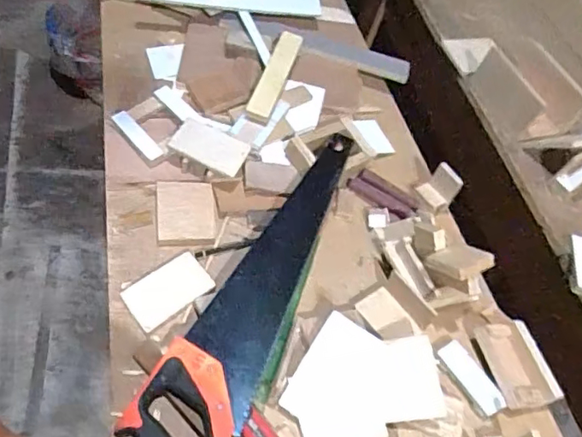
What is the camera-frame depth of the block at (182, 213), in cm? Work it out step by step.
Opposite edges: (186, 181), (186, 245)
True span parallel to the image plane: about 9.1 cm
Span in the image = 245 - 181 = 64 px
Focal length: about 550 px
Depth = focal length * true span / span in the image = 550 * 9.1 / 64 = 78.2 cm
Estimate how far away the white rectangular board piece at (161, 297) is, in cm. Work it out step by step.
Opposite edges: (131, 316), (203, 266)
True span parallel to the image plane: about 11.3 cm
Span in the image = sqrt((203 - 131)^2 + (316 - 266)^2) = 88 px
Depth = focal length * true span / span in the image = 550 * 11.3 / 88 = 70.6 cm
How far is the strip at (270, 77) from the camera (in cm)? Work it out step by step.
Opposite edges: (295, 34), (253, 120)
True span parallel to the image plane: about 16.2 cm
Span in the image = sqrt((295 - 253)^2 + (120 - 34)^2) = 96 px
Depth = focal length * true span / span in the image = 550 * 16.2 / 96 = 92.8 cm
